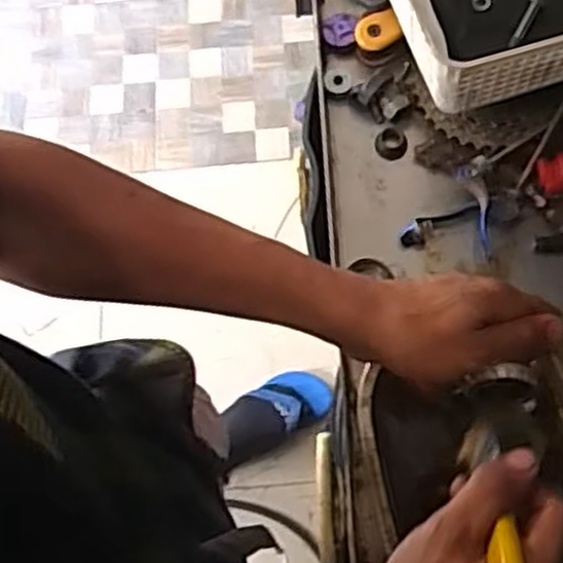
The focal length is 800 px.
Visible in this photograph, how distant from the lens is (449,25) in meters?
0.61

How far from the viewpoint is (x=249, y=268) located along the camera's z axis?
44.5 cm

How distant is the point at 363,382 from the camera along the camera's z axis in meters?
0.56

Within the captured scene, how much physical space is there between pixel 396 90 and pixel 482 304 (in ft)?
0.79

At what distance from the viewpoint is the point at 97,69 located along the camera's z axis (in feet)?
5.36

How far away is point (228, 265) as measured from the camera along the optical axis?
44.5 centimetres

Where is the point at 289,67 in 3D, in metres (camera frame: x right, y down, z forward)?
(0.018, -0.442, 1.606)

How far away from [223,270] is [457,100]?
22.5 cm

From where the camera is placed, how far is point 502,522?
1.349 ft

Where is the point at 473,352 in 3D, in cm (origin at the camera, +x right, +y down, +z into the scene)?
(10.8, 3.9, 44.3)

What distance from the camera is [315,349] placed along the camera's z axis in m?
1.41

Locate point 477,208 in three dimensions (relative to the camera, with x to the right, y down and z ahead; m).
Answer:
(0.151, -0.057, 0.599)

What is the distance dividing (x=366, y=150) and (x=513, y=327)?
0.23 meters

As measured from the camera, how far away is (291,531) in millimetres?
1360

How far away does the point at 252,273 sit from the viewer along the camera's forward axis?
0.45 metres
